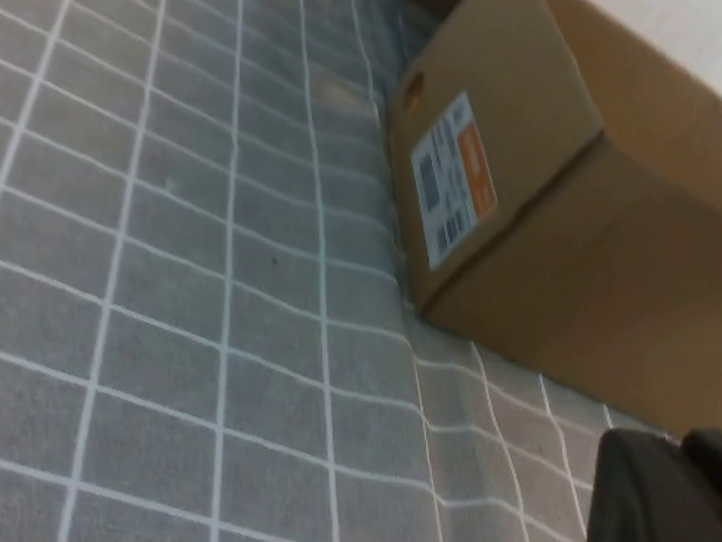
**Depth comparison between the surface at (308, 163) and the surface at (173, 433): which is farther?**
surface at (308, 163)

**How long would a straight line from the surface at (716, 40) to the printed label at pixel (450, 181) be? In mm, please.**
434

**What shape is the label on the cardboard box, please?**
It is rectangular.

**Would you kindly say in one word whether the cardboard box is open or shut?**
Open.

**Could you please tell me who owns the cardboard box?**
The photo can't show that.

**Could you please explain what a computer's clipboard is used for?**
A clipboard temporarily holds copied or cut data so that it can be pasted elsewhere.

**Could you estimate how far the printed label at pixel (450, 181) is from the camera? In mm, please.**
457

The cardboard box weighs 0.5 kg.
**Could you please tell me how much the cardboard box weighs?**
The cardboard box weighs 0.5 kg.

